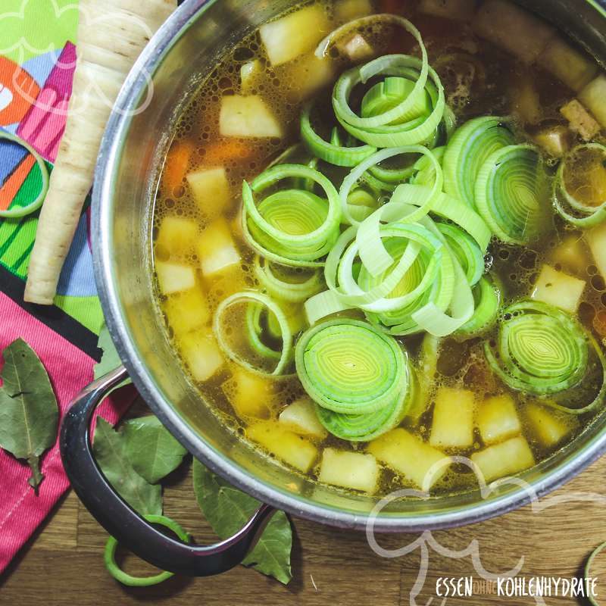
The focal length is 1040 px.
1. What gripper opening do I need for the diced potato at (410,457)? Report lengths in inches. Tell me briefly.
About 0.6 in across.
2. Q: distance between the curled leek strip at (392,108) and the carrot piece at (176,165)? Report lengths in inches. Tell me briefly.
Roughly 3.4 in.
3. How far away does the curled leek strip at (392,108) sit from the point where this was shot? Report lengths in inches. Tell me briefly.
Approximately 15.5 in.
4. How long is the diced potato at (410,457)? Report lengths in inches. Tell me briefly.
Around 1.2 in long.
